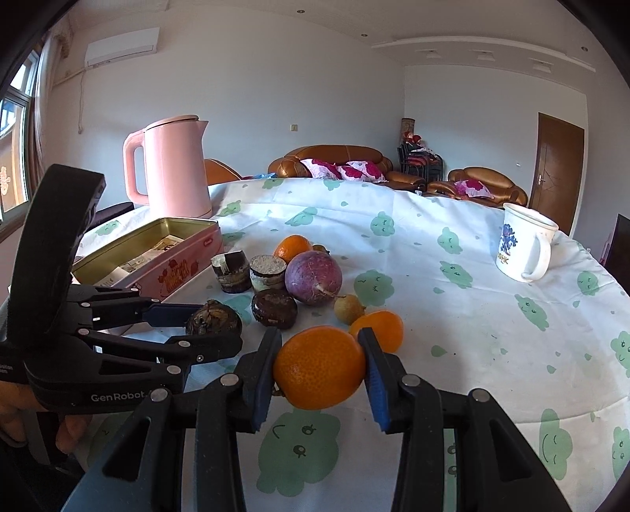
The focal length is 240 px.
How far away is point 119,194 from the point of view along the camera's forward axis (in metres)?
1.682

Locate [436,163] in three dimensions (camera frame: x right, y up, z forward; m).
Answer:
(1.989, 1.815, 3.439)

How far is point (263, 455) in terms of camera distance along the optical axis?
10.5 cm

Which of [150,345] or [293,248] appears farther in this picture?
[293,248]

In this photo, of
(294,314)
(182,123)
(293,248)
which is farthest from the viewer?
(182,123)

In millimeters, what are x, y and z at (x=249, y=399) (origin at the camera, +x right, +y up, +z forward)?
(-22, -42, 69)

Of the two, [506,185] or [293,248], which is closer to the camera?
[293,248]

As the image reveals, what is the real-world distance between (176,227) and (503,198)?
145.36 inches

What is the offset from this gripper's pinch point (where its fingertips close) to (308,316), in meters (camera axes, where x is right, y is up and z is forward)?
(-0.010, -0.003, 0.084)

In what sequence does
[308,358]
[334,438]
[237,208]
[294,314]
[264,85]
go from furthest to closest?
1. [264,85]
2. [237,208]
3. [294,314]
4. [334,438]
5. [308,358]

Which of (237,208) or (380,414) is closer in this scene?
(380,414)

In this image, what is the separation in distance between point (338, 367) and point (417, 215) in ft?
1.240

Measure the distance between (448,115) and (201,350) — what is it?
4.703 meters

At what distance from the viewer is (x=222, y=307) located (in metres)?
0.168

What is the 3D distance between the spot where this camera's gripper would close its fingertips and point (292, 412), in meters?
0.054

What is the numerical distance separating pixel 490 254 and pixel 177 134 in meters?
0.599

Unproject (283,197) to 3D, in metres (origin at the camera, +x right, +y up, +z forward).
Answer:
(-0.070, 0.151, 0.476)

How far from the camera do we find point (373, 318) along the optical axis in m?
0.167

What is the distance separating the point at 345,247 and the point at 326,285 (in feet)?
0.472

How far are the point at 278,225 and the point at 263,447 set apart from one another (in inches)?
14.26

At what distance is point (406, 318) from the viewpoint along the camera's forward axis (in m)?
0.207

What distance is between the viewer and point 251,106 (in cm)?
221.0

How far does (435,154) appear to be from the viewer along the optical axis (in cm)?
350.4

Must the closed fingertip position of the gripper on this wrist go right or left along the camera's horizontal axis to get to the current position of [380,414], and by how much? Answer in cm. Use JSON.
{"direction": "right", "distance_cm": 1.9}

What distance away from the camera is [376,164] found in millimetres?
3289

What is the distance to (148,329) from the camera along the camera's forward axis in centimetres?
18.5

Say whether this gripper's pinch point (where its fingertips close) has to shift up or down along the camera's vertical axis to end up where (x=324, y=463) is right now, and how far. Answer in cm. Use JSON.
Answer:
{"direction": "down", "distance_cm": 6.9}
